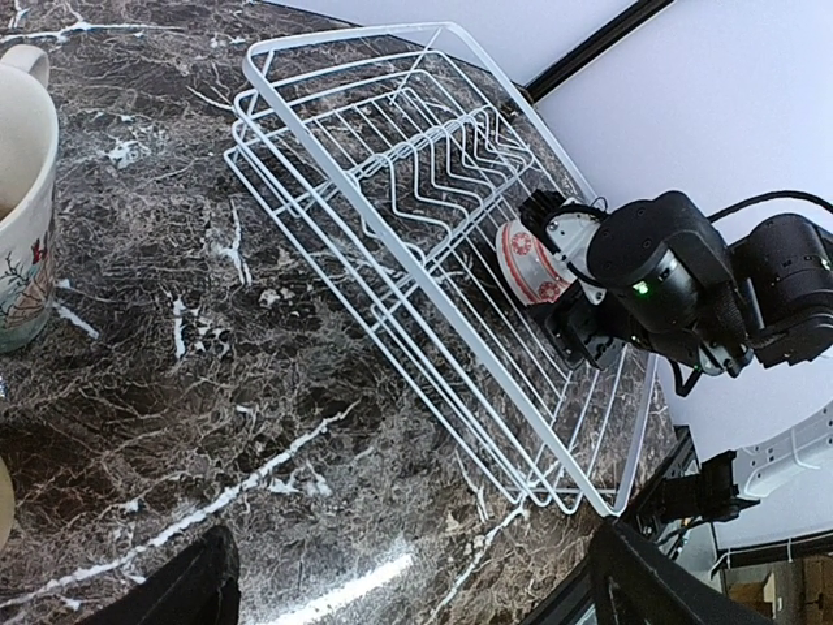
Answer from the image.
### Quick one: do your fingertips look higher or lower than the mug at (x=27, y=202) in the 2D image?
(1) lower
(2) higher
1

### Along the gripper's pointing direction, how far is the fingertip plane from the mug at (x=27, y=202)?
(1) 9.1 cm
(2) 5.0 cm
2

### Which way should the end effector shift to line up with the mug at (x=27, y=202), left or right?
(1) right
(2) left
2

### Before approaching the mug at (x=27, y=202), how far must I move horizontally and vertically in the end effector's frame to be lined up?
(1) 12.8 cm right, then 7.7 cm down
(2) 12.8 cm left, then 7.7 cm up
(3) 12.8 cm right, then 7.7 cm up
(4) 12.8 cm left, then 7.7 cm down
2

